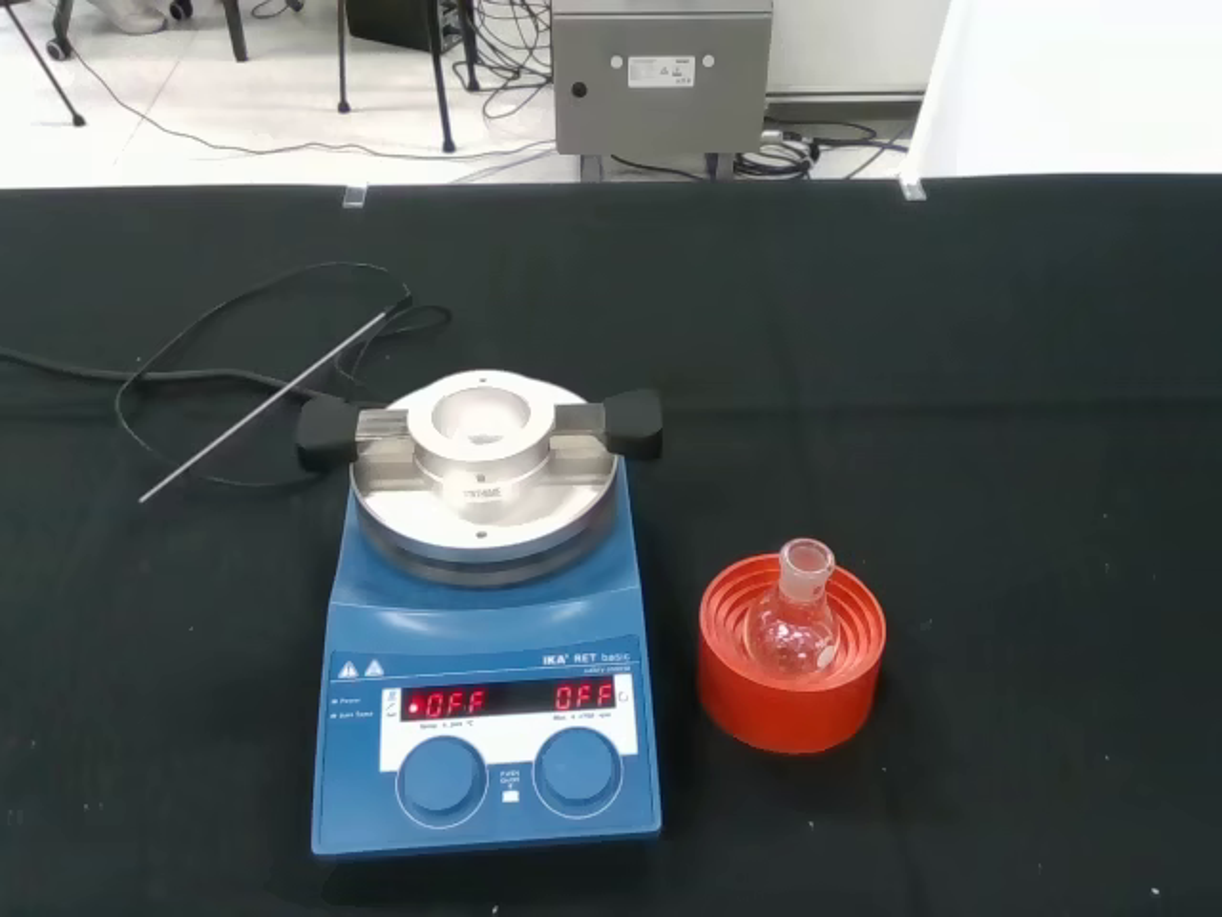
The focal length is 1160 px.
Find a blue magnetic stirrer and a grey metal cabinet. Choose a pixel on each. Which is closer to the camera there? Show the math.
Blue magnetic stirrer: at (487, 681), depth: about 56.2 cm
Grey metal cabinet: at (663, 71), depth: about 235.0 cm
Comparison: 56.2 < 235.0
Answer: blue magnetic stirrer
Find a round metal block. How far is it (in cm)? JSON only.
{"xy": [480, 467], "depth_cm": 58.6}
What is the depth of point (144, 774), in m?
0.579
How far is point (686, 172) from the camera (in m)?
2.568
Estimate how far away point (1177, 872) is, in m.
0.545
